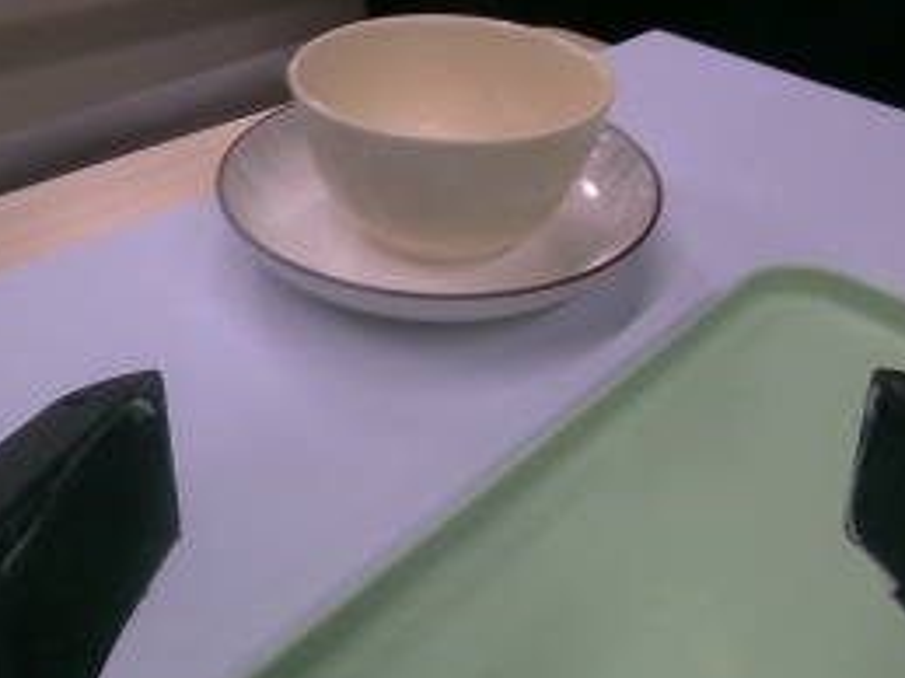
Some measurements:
Relative to the bowl at (455,103), where is the white plate at (291,221) along the camera's left/right, up/down and forward/back axes? [millimetres] Use signs: + is right and down and forward. [-70, 56, -17]
Is the bowl at (455,103) too wide to fit in the gripper, which opens to 40 mm? Write 1 for yes and 0 for no. 1
